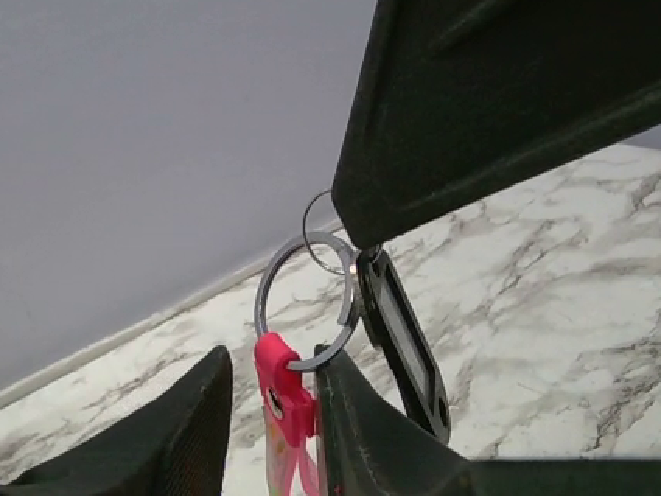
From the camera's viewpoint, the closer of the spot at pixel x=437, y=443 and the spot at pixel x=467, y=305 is the spot at pixel x=437, y=443.
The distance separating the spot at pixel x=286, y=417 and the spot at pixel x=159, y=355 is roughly 456 millimetres.
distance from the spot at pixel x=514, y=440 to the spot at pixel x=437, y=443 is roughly 320 millimetres
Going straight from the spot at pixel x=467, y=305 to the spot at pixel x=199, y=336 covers 250 millimetres.
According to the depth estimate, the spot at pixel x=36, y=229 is 571 millimetres from the camera.
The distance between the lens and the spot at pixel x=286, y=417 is 140 millimetres.
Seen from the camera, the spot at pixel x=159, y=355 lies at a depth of 566 millimetres.
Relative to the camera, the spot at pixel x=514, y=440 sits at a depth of 375 millimetres.
